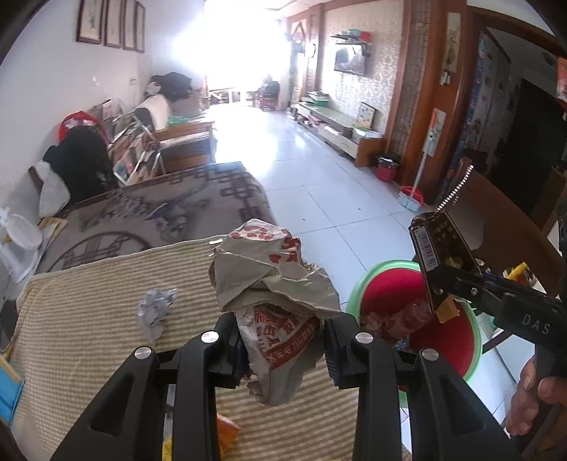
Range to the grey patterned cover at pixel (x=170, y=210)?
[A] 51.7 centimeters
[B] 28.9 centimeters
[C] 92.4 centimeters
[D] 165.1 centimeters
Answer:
A
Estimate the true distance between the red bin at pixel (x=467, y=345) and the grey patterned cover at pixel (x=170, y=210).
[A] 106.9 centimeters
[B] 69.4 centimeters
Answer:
B
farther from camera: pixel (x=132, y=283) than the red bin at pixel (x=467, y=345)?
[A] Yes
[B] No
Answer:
A
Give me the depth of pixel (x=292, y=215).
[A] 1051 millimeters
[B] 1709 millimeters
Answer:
B
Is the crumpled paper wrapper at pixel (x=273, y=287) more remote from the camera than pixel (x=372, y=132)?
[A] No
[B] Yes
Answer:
A
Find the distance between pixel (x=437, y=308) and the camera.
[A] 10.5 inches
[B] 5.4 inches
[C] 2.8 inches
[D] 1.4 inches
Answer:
B
